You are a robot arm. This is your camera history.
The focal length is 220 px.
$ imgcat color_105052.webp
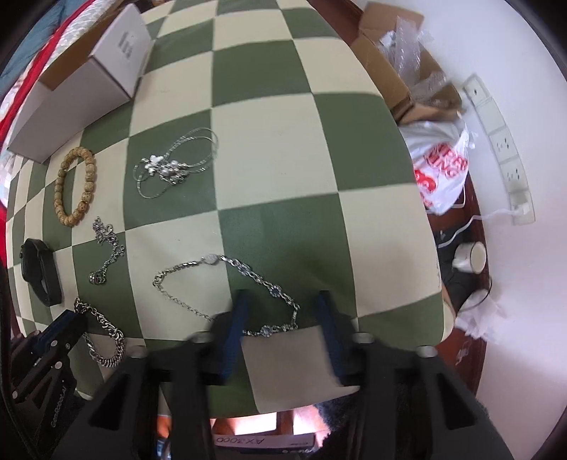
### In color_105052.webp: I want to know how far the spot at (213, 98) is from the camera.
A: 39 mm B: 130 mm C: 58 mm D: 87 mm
B: 130 mm

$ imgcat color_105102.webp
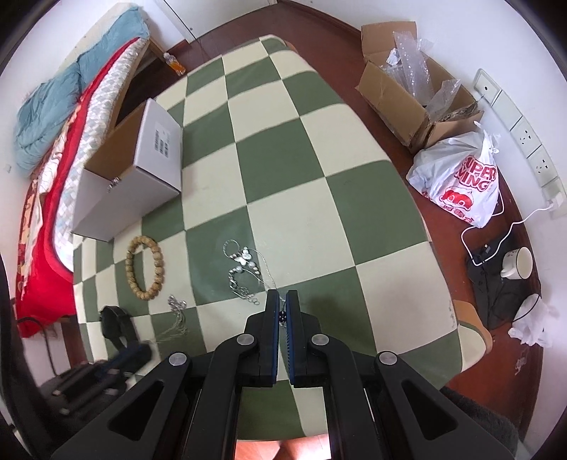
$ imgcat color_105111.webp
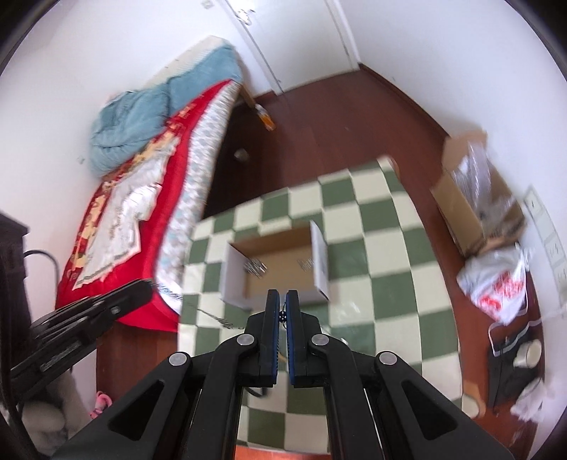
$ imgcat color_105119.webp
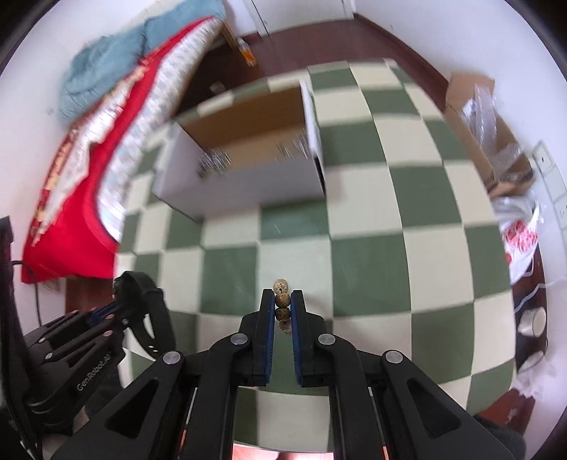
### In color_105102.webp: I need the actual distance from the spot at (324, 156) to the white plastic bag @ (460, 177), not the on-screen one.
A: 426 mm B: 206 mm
A: 426 mm

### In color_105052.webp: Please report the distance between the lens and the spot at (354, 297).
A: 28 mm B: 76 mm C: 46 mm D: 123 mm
D: 123 mm

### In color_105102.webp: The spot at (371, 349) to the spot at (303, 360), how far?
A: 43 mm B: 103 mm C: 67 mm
B: 103 mm

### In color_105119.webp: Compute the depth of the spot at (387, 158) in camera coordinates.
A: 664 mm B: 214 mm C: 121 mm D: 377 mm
B: 214 mm

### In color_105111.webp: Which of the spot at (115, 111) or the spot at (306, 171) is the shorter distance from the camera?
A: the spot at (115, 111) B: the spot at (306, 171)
B: the spot at (306, 171)

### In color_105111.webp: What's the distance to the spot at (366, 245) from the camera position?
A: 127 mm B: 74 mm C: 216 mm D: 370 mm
D: 370 mm

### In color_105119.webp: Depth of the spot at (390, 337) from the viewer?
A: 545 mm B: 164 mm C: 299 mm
B: 164 mm

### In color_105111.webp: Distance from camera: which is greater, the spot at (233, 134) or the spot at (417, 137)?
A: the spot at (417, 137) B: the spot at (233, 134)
B: the spot at (233, 134)

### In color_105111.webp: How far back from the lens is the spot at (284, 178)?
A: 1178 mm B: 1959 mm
A: 1178 mm

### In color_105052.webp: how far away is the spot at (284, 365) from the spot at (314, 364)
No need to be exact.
19 mm

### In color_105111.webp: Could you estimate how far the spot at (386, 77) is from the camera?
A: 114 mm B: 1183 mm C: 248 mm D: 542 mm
B: 1183 mm

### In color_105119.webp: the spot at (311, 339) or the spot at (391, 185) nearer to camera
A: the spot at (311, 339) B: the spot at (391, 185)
A: the spot at (311, 339)

